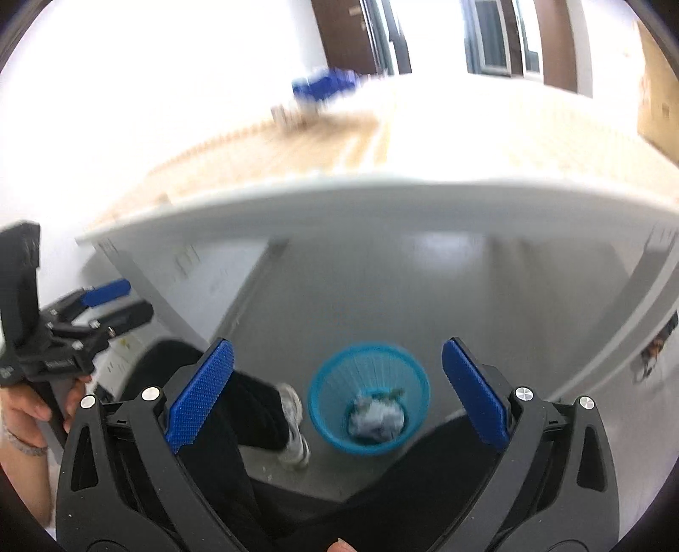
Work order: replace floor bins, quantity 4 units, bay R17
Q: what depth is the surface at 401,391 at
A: Maybe 26.3 inches.
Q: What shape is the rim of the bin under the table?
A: The rim is round.
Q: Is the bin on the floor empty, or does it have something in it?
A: It has something in it
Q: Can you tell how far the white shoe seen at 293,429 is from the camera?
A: Approximately 24.8 inches.
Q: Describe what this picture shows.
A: A gripper with blue pads is held below the edge of a pale table, with a person's legs and a blue bin on the floor underneath.
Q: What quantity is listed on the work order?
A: 4 units
